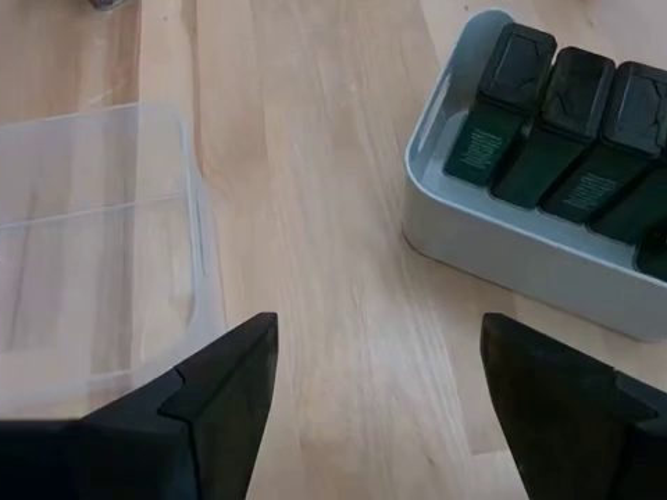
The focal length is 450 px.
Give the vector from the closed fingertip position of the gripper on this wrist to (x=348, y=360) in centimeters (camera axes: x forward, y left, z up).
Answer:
(15.6, 0.3, -4.6)

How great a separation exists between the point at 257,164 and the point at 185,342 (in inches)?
5.15

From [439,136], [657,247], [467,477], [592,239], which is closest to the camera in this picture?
[467,477]

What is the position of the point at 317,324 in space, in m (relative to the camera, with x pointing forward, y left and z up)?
(0.274, 0.010, -0.045)

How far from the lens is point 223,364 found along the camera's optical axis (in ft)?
0.249

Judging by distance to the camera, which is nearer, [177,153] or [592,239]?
[592,239]

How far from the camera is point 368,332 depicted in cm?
27.1

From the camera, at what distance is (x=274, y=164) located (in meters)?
0.319

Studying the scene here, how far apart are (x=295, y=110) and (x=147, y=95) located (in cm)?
11.6

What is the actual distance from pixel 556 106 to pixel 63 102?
0.345m

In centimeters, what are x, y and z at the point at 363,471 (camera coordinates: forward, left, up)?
(24.2, -1.6, -12.0)

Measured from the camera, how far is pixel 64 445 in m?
0.036

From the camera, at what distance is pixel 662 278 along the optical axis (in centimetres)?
27.1

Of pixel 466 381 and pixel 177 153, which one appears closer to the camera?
pixel 466 381

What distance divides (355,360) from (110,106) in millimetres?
265

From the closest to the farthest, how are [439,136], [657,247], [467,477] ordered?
[467,477]
[657,247]
[439,136]

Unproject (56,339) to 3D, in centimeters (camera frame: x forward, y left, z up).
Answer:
(27.4, 16.9, -5.5)

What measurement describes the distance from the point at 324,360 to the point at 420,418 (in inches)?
2.50

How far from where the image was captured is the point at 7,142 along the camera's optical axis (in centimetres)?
33.2

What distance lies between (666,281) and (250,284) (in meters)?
0.257

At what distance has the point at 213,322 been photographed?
276mm

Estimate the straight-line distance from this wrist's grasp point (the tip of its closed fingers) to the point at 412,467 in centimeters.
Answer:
16.9

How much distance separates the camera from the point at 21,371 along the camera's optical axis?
26.7 cm

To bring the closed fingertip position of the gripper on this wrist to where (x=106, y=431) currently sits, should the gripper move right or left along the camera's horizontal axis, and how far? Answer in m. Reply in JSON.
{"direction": "left", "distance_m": 0.033}

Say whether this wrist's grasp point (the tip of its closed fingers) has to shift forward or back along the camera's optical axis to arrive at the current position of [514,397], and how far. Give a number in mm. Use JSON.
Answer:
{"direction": "back", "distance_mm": 21}

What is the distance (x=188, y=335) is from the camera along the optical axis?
0.273 meters

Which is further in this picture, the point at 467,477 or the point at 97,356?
the point at 97,356
